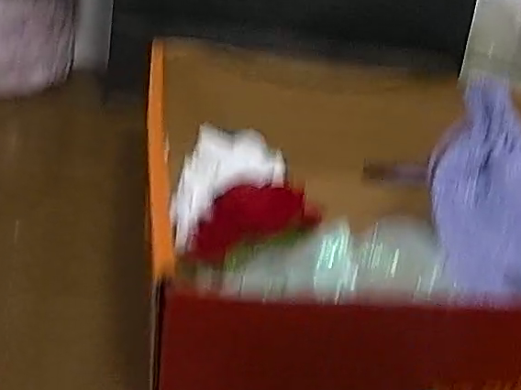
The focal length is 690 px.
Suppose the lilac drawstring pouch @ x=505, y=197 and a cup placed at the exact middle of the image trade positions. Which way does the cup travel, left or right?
Right

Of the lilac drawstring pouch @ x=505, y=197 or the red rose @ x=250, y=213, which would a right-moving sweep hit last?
The lilac drawstring pouch

